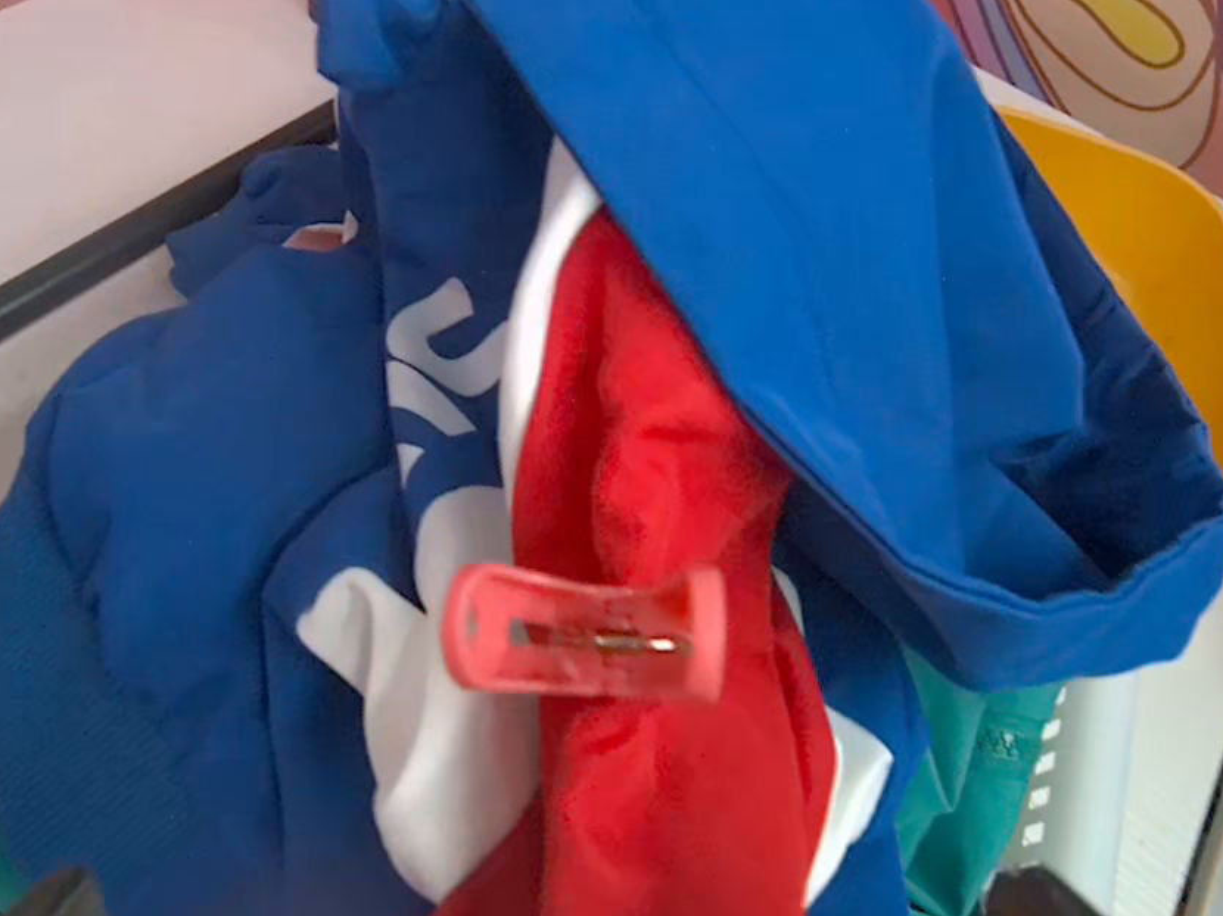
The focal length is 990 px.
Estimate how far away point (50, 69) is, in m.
0.557
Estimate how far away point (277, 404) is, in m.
0.217
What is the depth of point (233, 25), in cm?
60.3
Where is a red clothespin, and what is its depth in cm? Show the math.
Location: (584, 631)
Opposite edges: (441, 631), (726, 635)
Apparent size = sqrt((726 - 441)^2 + (635 - 631)^2) = 285 px
Actual size ≈ 3.9 cm
Depth = focal length * actual size / apparent size = 990 * 3.9 / 285 = 13.5 cm
